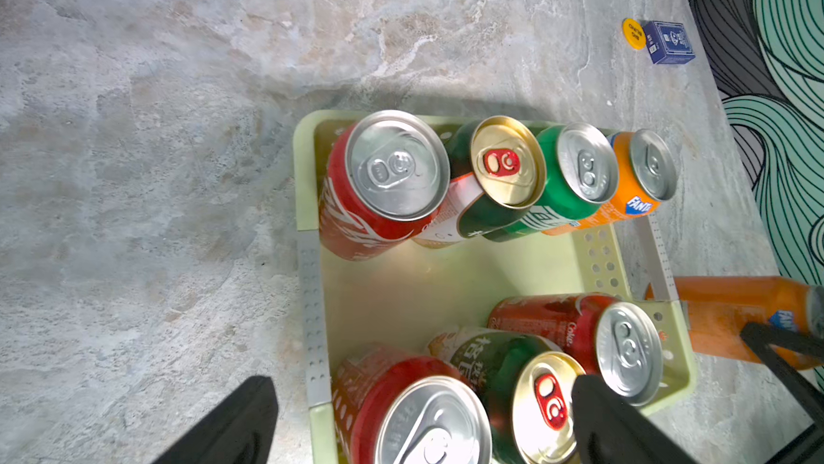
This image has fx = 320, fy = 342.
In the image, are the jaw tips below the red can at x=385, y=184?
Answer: Yep.
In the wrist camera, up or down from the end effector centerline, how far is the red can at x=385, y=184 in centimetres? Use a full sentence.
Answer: To line the gripper up with the red can at x=385, y=184 in its own frame, it must move 3.0 cm up.
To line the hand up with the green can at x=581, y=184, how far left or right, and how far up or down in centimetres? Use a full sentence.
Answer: The gripper is lined up with the green can at x=581, y=184 once it moves 10.3 cm right and 0.9 cm up.
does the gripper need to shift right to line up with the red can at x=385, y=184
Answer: Nope.
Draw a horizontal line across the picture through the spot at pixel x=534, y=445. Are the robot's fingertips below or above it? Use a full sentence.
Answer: The robot's fingertips appear above the spot at pixel x=534, y=445 in the picture.
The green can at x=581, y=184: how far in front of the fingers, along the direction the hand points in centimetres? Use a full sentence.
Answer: The remaining forward travel before the fingers are even with the green can at x=581, y=184 is 12.8 cm.
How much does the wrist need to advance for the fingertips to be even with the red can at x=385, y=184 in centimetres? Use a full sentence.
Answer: The red can at x=385, y=184 lies ahead of the gripper tips, along the gripper axis, by 7.8 cm.
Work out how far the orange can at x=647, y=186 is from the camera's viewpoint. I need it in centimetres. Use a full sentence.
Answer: The distance from the camera to the orange can at x=647, y=186 is 23.2 cm.
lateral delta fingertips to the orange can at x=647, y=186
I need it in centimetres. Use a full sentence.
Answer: For the fingers to line up with the orange can at x=647, y=186, the hand should shift 16.4 cm right.
